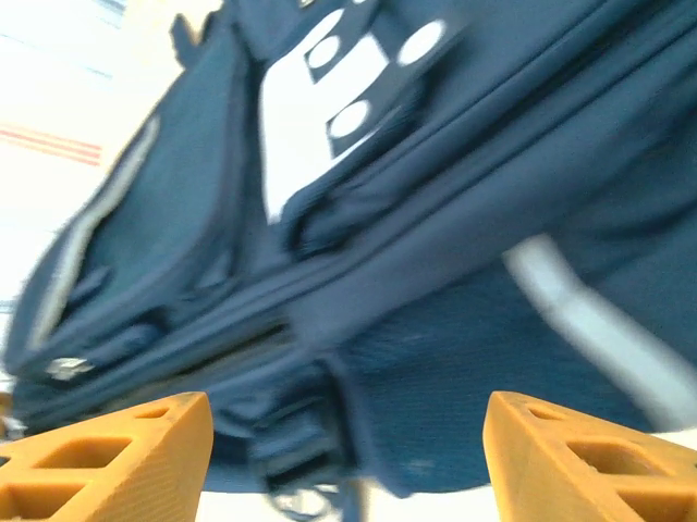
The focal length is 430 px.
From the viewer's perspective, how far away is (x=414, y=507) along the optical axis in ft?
0.760

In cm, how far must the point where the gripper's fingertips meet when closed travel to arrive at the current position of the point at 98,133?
66.7

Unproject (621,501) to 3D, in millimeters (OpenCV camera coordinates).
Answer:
(36, 32, 55)

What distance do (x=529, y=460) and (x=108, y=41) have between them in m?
0.735

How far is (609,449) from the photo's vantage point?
0.235ft

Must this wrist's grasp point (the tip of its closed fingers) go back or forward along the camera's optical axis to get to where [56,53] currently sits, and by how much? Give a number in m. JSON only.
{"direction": "forward", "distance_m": 0.471}

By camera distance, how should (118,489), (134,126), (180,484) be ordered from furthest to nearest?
(134,126), (180,484), (118,489)

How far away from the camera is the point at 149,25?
0.517 meters

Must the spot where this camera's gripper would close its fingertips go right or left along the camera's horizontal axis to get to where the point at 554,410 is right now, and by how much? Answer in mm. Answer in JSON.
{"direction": "right", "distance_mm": 39}

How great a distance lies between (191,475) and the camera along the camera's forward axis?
3.33 inches

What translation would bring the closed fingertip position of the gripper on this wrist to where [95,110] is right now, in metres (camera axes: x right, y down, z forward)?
(-0.358, -0.245, 0.513)

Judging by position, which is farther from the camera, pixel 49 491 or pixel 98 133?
pixel 98 133

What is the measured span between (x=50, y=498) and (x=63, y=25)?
69.6 cm

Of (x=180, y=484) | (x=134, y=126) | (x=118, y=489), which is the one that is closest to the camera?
(x=118, y=489)

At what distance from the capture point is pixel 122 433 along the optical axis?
0.073m

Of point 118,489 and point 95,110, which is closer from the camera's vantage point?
point 118,489

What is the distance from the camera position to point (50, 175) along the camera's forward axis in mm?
580

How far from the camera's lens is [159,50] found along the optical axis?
0.492 m

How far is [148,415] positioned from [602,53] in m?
0.145

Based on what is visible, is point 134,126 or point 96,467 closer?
point 96,467

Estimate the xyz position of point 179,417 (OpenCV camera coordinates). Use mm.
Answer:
(-31, 29, 79)

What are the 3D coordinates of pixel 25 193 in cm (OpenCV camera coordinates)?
(-42.3, -8.6, 56.1)

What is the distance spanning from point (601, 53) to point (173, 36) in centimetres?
47.1

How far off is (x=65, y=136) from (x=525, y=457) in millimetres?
691

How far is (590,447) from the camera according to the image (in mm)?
72

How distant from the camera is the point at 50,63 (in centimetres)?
56.2
